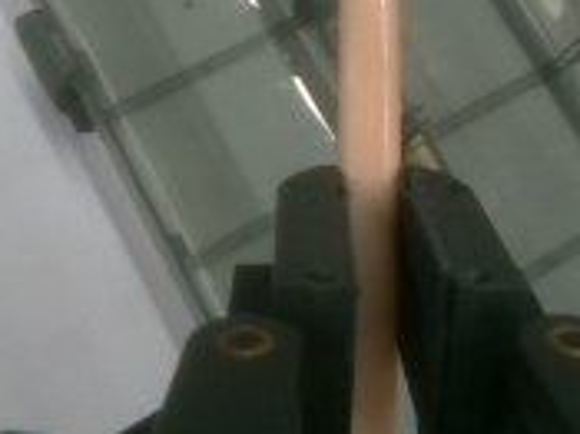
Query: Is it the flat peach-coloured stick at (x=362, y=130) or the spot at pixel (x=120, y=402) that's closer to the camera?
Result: the flat peach-coloured stick at (x=362, y=130)
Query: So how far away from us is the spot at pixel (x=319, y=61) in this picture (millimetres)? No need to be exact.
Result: approximately 208 millimetres
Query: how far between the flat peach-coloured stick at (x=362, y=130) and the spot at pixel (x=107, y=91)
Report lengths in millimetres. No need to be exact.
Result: approximately 133 millimetres
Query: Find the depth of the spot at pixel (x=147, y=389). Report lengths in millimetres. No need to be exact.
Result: approximately 193 millimetres
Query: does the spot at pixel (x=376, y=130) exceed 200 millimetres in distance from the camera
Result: no
